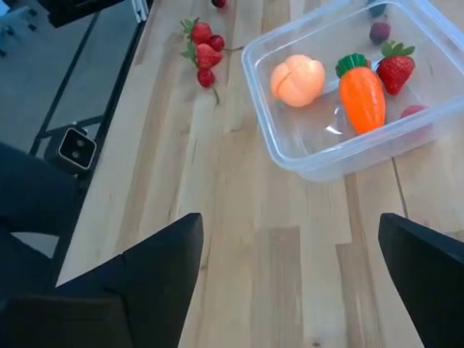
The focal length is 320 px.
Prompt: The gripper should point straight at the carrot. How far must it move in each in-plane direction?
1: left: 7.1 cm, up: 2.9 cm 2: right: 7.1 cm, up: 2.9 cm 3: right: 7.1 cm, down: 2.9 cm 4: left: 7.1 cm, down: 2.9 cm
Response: 2

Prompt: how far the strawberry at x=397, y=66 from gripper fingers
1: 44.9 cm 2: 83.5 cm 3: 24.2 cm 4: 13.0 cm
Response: 3

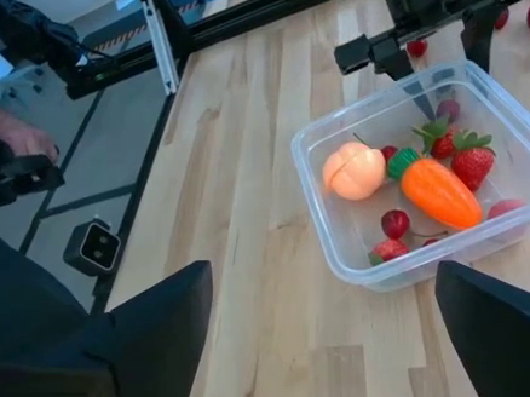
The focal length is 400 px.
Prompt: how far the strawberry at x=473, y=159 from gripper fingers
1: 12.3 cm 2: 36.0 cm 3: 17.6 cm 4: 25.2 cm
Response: 4

